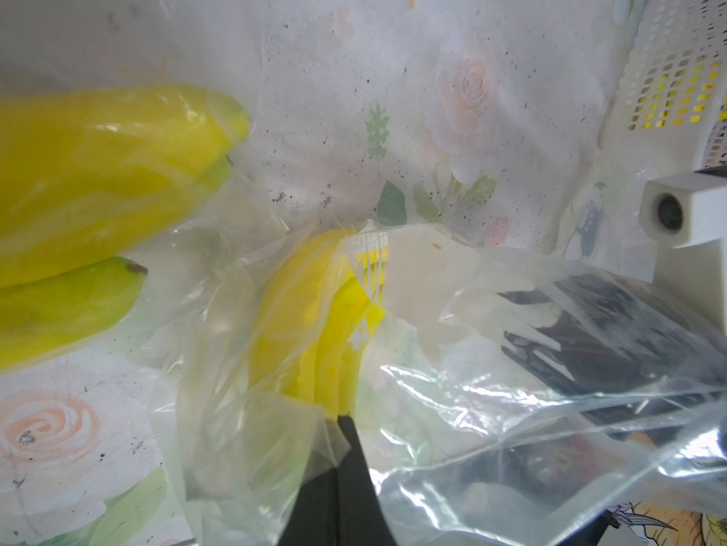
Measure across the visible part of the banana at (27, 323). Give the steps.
Actual size: about 2.4 cm
Opposite edges: (19, 285), (35, 356)
Size in the image = sqrt((35 - 19)^2 + (356 - 285)^2) = 73 px
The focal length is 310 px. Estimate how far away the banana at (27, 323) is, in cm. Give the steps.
Depth = focal length * actual size / size in the image = 310 * 2.4 / 73 = 10.2 cm
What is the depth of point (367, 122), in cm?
21.7
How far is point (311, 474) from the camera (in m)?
0.07
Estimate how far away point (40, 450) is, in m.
0.16
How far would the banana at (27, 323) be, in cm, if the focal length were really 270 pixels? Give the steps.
Depth = focal length * actual size / size in the image = 270 * 2.4 / 73 = 8.9 cm
